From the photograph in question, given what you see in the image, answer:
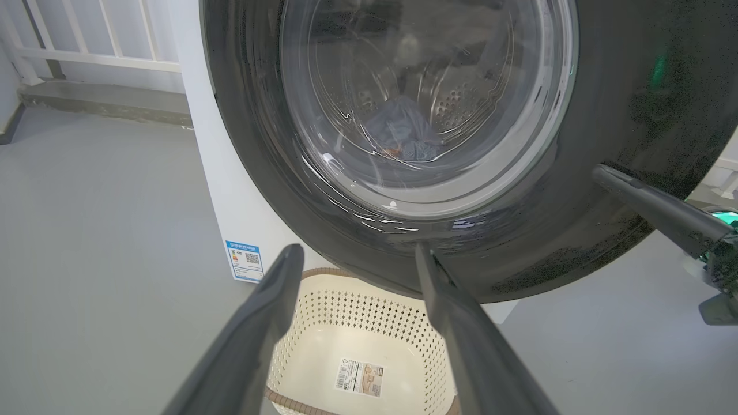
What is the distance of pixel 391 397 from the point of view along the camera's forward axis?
457 mm

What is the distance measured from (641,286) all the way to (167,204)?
51.57 inches

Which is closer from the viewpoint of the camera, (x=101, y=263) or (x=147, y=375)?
(x=147, y=375)

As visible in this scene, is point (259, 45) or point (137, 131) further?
point (137, 131)

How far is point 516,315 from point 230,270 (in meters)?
0.643

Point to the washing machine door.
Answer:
[605, 87]

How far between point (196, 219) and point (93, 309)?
29.1cm

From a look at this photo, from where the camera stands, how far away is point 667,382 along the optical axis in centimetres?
50.8

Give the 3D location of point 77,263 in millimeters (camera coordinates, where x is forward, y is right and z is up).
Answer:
(599, -645, -141)

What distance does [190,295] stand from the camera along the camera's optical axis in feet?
1.880

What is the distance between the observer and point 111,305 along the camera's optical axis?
1.754 ft

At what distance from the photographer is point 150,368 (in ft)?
1.490

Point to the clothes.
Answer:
(404, 135)

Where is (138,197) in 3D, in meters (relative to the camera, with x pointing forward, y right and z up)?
(0.798, -0.660, 0.008)

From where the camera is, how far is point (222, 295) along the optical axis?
58.2 cm

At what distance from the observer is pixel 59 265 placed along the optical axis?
0.589 meters

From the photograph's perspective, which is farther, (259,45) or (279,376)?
(279,376)

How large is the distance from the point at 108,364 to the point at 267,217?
1.190ft

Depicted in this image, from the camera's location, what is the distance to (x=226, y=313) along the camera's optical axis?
1.803ft
